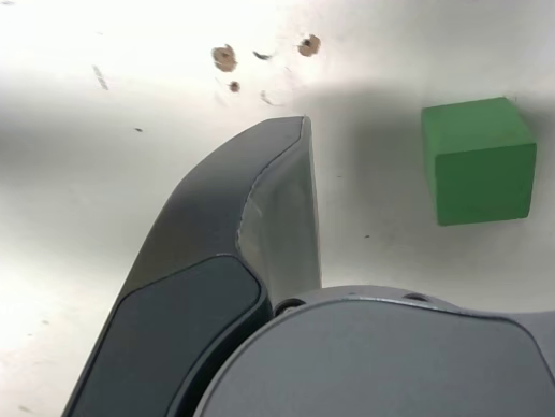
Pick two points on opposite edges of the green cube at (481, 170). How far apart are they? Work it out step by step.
True size ~ 5.4 cm
Edges: (474, 101), (487, 221)
Apparent size = sqrt((487 - 474)**2 + (221 - 101)**2) = 121 px
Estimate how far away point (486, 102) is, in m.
0.19
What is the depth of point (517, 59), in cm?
18.4
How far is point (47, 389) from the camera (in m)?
0.40
